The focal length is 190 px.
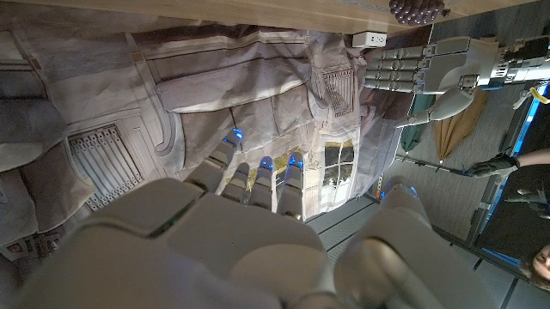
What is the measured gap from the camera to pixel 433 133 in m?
1.810

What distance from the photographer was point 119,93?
0.458 meters

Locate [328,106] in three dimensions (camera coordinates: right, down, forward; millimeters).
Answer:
(223, -226, 848)

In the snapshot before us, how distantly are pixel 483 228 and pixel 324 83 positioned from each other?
1.993 metres

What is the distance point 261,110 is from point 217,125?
15.9 centimetres

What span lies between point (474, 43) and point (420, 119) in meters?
0.132

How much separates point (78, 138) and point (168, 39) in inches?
11.99

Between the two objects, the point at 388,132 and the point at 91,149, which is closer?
the point at 91,149

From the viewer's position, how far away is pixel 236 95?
63.9 centimetres

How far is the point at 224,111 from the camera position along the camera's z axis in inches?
24.88

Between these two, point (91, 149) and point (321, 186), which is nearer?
point (91, 149)

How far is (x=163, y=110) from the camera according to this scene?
1.716 ft

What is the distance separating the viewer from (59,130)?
0.434 metres

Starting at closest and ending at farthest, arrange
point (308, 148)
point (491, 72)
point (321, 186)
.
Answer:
point (491, 72)
point (308, 148)
point (321, 186)

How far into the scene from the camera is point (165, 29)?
1.642 feet

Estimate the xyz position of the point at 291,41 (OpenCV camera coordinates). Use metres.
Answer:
(0.051, -0.415, 0.720)

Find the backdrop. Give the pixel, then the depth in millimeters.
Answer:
(172, 112), 545 millimeters

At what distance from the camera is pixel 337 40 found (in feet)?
2.723
